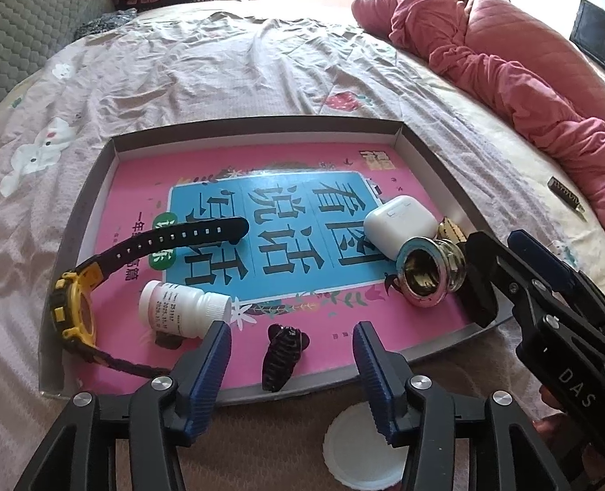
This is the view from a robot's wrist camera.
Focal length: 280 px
sensor-to-pixel (385, 388) distance (inches)	2.9
shallower of pixel (279, 269) and pixel (133, 336)	pixel (133, 336)
larger camera distance pixel (108, 210) or pixel (449, 116)	pixel (449, 116)
Euclidean pixel (260, 117)–pixel (133, 336) (inches)	8.3
